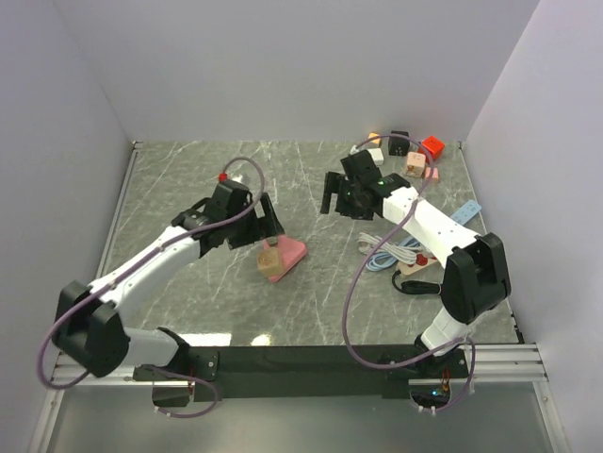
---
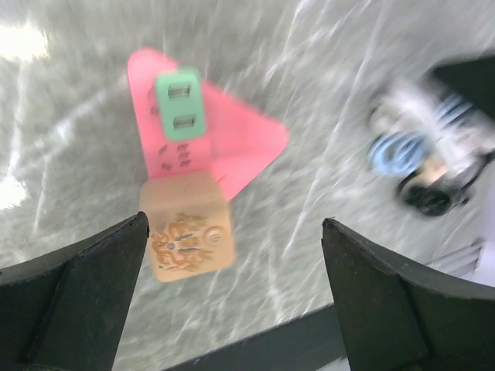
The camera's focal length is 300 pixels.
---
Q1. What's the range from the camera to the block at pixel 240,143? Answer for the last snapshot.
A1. 245 millimetres

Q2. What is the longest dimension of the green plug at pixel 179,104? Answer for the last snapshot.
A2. 39 millimetres

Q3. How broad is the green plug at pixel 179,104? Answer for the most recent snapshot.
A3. 26 millimetres

